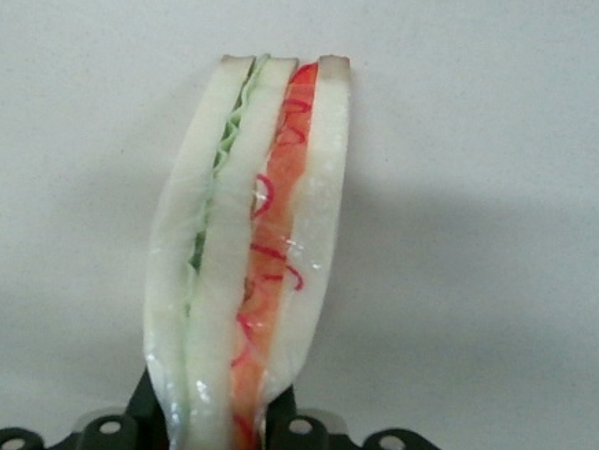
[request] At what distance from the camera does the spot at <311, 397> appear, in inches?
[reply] It's roughly 8.9in from the lens.
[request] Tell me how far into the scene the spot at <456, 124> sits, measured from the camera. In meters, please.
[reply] The spot at <456, 124> sits about 0.202m away.
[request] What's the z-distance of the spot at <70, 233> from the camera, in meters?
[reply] That's 0.204m.
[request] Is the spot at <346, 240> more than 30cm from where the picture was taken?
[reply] no
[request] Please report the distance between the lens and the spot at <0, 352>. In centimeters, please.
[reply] Somewhere near 21.5cm.
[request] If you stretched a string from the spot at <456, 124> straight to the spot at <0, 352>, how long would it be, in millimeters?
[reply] The distance is about 205mm.
